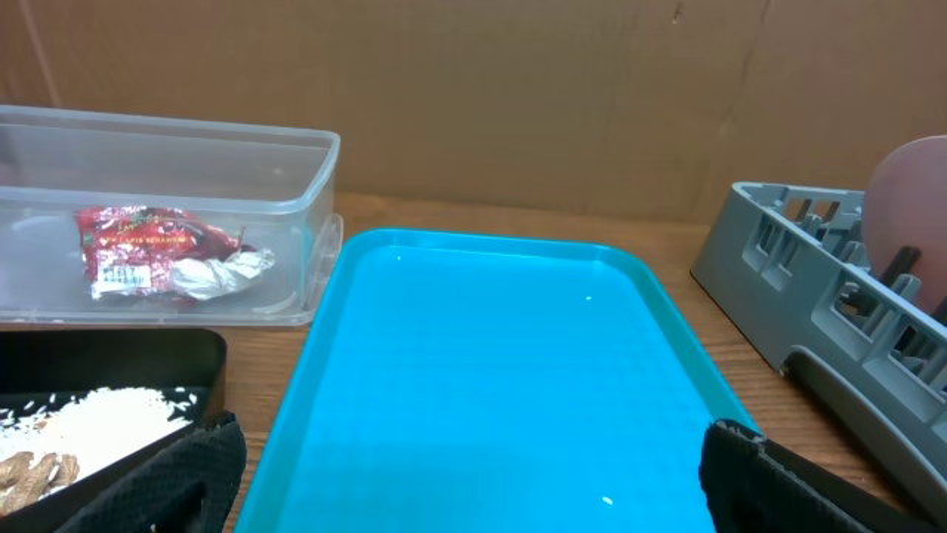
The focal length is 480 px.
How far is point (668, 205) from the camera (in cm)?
63.1
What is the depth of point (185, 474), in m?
0.077
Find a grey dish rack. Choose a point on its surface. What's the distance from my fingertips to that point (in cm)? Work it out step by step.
Where the fingertips would meet: pixel (469, 437), depth ≈ 9.5 cm
Grey dish rack: pixel (830, 320), depth ≈ 35.2 cm
Ahead = object depth - fingertip depth = 35.2 - 9.5 = 25.7 cm
Right of the fingertips ≈ 26.4 cm
Down from the fingertips ≈ 0.5 cm
Distance = √(ahead² + right² + down²) = √(25.7² + 26.4² + 0.5²) = 36.8 cm
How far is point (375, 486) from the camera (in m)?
0.262
